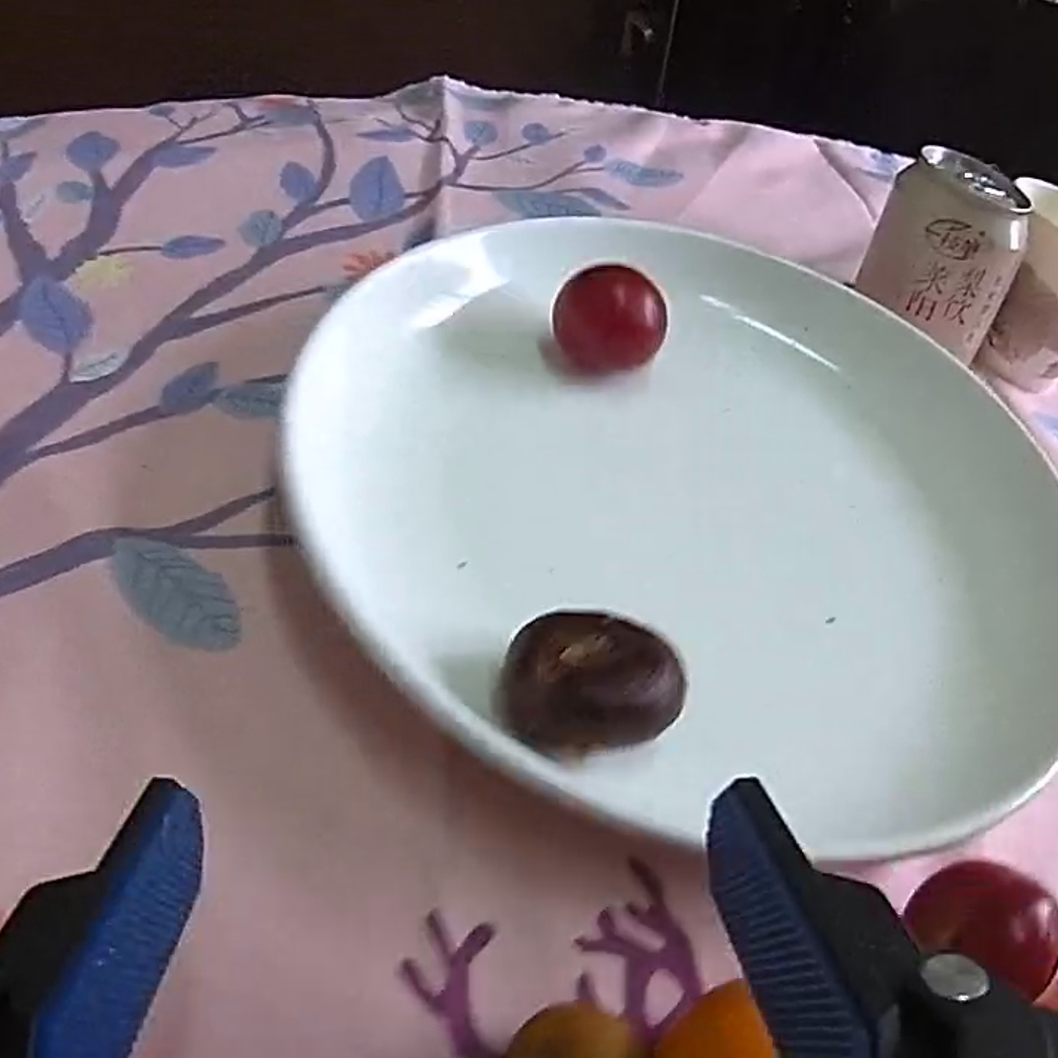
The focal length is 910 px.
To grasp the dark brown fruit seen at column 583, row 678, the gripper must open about 4 centimeters.
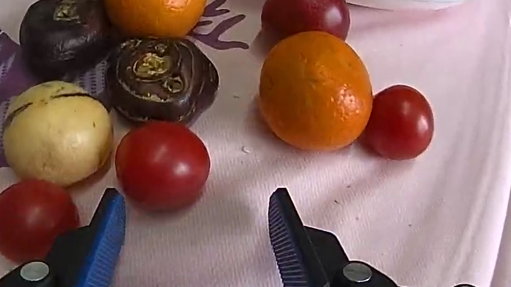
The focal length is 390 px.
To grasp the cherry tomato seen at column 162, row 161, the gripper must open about 3 centimeters.
